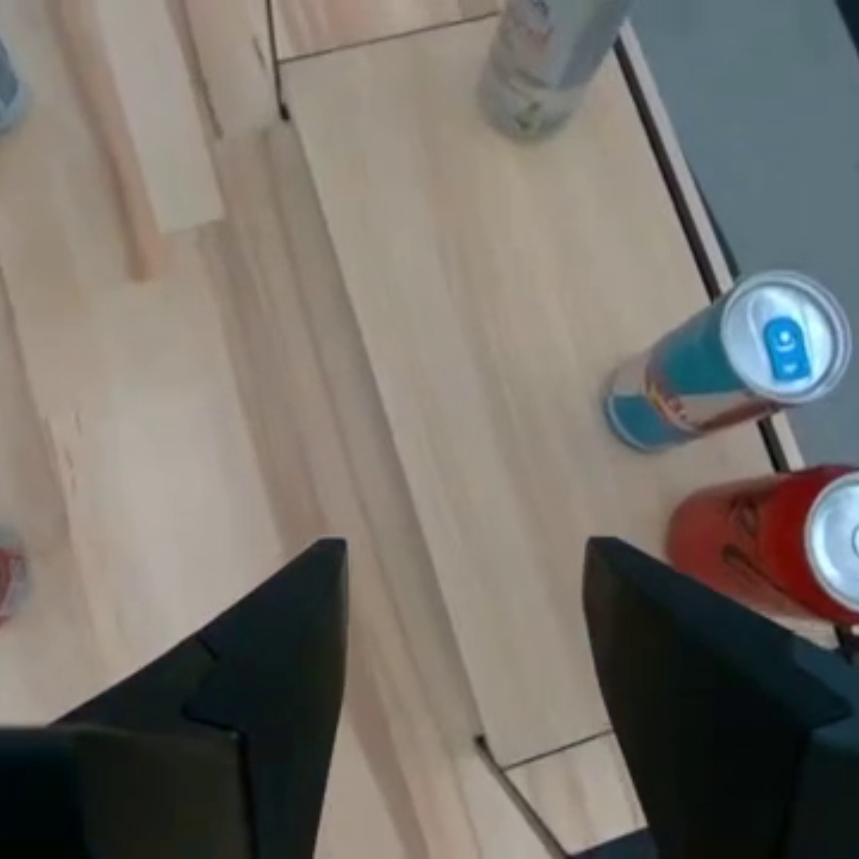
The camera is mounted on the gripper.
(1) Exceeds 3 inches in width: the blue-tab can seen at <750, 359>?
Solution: no
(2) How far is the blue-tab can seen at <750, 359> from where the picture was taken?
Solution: 29.4 centimetres
